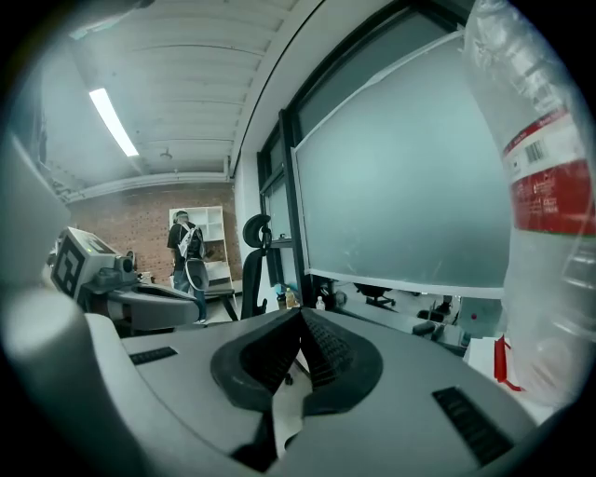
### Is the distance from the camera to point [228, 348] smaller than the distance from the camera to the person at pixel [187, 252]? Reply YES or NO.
YES

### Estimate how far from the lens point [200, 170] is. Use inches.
Its depth is about 97.3 in.

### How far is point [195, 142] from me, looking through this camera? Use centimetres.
Around 169.7 cm.

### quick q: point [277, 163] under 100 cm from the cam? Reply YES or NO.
NO

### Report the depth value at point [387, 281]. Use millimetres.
707 mm, roughly.

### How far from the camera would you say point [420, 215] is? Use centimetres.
53.5 cm.

